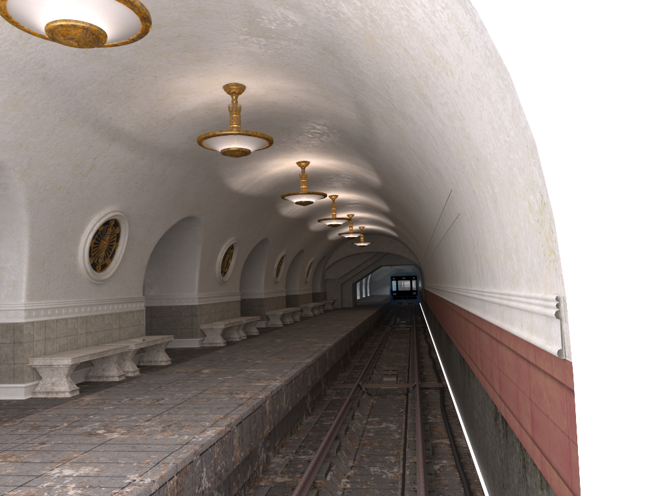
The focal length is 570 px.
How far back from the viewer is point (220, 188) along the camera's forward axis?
12.0 m

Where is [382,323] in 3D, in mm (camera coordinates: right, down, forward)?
(3004, 4440, 33512)

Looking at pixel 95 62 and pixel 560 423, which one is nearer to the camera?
pixel 560 423

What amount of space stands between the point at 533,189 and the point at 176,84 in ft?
19.0

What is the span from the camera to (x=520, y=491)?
4258 millimetres

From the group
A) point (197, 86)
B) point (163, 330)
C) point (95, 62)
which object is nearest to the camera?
point (95, 62)

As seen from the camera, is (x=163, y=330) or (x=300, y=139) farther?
(x=163, y=330)

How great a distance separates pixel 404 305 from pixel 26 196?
36.3 metres

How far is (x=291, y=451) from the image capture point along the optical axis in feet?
26.7

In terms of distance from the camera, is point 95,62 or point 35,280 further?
point 35,280

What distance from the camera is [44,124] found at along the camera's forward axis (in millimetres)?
6556

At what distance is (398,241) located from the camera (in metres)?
30.6

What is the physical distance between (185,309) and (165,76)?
7.40m

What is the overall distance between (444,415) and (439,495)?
3.49m

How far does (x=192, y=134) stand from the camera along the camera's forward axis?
29.6 feet

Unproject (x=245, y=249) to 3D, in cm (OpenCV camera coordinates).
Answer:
(-245, 5, 1638)

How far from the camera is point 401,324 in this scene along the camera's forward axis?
31042mm

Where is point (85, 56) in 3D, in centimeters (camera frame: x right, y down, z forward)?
(-256, -200, 598)

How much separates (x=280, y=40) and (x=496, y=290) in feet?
11.4

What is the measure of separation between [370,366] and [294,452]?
7.65m

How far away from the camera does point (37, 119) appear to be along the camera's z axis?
6.39m

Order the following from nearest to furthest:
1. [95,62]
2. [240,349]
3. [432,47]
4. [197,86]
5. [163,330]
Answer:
[432,47] < [95,62] < [197,86] < [240,349] < [163,330]

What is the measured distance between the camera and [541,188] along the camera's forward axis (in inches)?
96.3
